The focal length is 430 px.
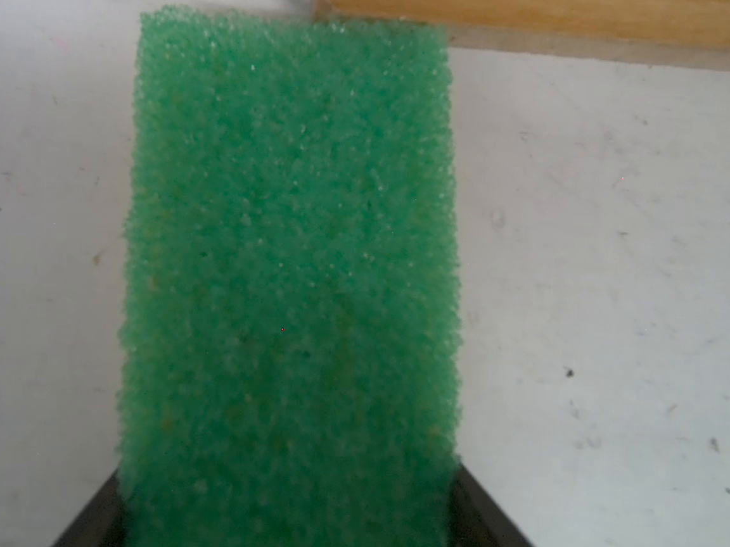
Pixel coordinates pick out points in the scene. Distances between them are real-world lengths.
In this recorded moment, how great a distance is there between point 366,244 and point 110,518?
66mm

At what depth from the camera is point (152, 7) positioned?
9.8 cm

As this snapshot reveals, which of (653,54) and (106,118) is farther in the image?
(653,54)

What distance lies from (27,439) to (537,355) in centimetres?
12.3

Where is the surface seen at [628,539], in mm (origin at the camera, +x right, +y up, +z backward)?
(61, -59, -123)

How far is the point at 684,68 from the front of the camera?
0.133m

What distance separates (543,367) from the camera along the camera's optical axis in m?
0.120

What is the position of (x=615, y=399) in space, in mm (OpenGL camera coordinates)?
(60, -28, -124)

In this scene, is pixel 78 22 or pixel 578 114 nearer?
pixel 78 22

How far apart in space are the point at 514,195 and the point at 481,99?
1.01 inches

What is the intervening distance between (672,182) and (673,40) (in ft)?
0.115

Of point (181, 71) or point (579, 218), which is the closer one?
point (181, 71)

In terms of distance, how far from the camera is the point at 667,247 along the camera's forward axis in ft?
0.425

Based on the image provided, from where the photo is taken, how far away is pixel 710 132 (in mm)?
134

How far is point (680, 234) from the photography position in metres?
0.131

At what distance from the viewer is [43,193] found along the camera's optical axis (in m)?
0.090

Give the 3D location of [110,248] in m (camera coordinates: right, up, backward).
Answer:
(-0.062, 0.005, -0.094)

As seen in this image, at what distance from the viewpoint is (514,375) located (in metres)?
0.118

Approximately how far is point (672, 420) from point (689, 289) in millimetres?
32

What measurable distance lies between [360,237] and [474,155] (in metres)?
0.048

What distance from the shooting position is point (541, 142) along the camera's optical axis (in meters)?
0.122
